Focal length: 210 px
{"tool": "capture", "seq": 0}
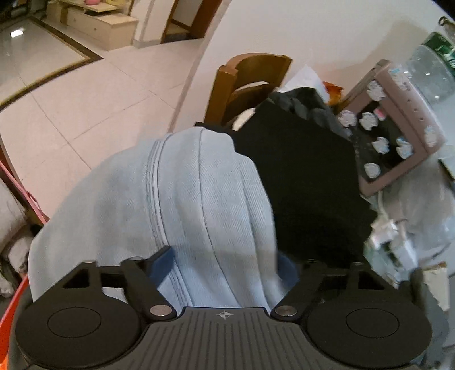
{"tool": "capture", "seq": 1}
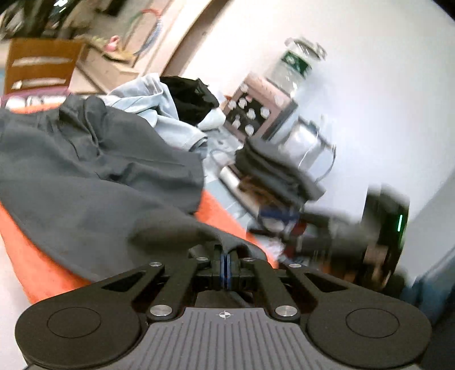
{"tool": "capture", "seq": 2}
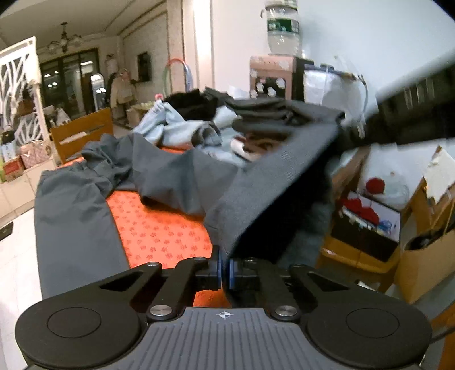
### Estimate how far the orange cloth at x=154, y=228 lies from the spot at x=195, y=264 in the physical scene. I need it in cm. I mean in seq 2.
31.9

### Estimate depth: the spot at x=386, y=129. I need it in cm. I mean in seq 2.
9.9

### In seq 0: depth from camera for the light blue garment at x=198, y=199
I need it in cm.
15.6

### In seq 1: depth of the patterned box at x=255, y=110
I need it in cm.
106.6

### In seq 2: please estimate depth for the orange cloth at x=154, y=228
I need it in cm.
39.1

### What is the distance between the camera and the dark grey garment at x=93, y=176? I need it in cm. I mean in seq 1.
36.4

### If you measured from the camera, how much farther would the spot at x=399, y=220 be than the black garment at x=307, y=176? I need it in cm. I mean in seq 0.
32.4

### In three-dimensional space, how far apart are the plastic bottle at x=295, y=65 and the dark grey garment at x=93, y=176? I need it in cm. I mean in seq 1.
108.6

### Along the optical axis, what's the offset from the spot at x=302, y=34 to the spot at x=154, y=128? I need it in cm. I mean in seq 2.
-15.5

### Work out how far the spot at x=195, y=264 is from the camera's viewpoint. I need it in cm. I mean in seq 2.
9.7

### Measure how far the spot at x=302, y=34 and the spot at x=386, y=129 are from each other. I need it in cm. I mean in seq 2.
125.6

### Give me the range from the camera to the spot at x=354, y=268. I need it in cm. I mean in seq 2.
72.4

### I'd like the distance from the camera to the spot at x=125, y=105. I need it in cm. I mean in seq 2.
472.4

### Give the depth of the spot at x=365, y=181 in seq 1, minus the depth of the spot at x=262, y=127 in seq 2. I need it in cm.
58.4

